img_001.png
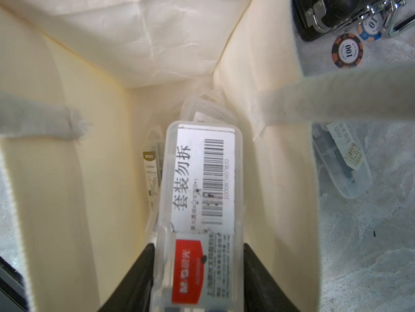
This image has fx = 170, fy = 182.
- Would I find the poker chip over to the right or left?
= right
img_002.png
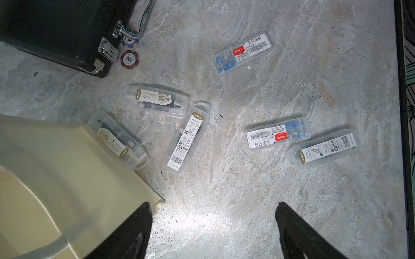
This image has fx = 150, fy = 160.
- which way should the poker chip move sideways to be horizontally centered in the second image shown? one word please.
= right
